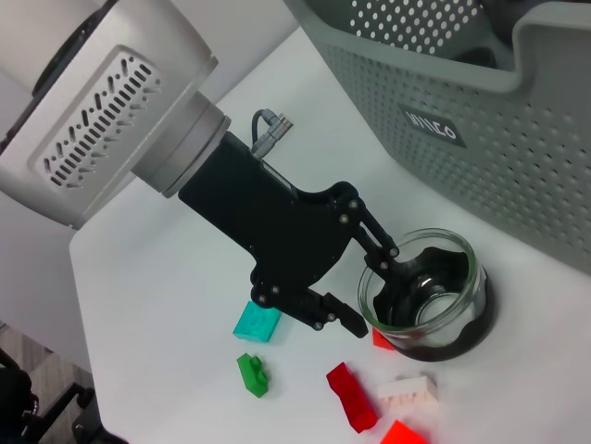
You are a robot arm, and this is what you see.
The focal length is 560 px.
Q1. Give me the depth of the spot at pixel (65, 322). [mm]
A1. The depth is 865mm.

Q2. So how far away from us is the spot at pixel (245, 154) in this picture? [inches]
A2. Depth: 10.2in.

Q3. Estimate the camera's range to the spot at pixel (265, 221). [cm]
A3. 27.6cm or so.

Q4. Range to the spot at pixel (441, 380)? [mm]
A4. 331mm, roughly.

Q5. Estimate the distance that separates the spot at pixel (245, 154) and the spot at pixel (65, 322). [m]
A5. It comes to 0.713m.

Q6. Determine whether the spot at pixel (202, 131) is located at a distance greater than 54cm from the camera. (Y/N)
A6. N.

